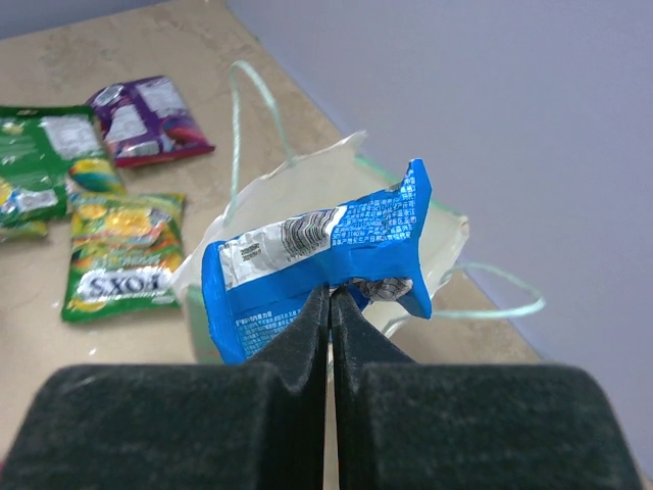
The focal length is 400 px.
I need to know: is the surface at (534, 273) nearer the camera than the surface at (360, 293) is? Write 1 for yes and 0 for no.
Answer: 0
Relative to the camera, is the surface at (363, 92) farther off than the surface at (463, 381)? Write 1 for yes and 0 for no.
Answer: 1
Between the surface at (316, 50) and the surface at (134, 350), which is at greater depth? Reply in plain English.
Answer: The surface at (316, 50) is deeper.
